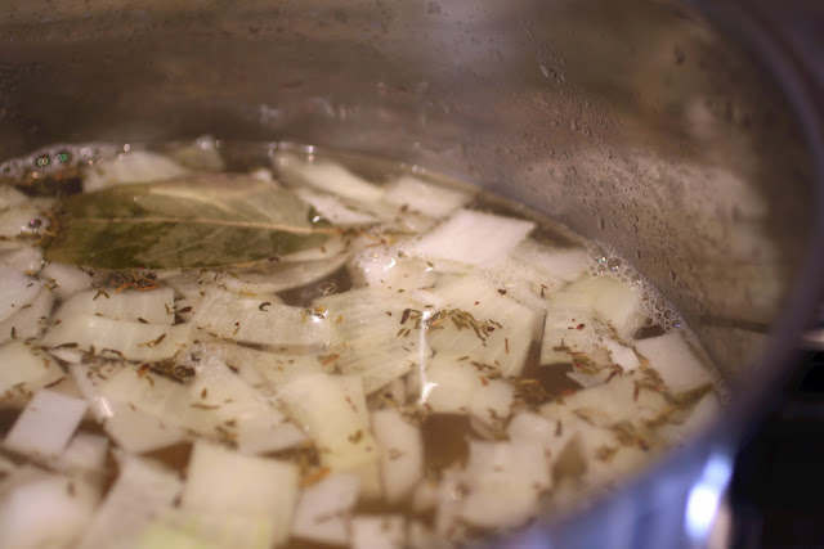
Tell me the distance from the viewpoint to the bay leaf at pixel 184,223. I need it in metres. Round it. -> About 0.25 metres.
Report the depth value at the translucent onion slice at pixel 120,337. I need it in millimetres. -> About 225 millimetres.
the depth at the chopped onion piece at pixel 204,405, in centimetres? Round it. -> About 21 centimetres.
